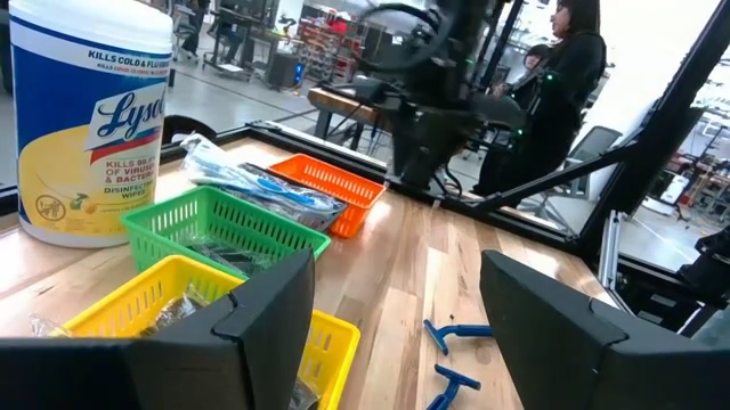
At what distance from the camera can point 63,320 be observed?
0.266 meters

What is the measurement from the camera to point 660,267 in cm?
81.2

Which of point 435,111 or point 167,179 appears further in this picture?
point 167,179

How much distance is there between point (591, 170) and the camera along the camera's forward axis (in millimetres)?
711

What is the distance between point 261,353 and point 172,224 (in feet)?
1.126

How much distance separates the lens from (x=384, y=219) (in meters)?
0.631

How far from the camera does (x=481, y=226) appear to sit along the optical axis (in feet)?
2.508

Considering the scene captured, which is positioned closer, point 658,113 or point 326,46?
point 658,113

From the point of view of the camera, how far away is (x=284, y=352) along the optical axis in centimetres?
7.7

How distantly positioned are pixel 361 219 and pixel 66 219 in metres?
0.312

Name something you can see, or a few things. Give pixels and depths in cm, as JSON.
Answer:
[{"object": "yellow tray", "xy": [171, 302], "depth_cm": 27.5}]

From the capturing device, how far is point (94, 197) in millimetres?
317

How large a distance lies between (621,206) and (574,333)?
0.798 metres

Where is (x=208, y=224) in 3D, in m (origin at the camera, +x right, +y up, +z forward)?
(-0.176, -0.018, 0.406)

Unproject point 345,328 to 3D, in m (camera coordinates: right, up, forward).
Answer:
(-0.016, -0.086, 0.263)

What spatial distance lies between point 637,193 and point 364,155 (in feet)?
1.875

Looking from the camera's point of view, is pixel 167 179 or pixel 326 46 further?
pixel 326 46

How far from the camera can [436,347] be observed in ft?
1.189
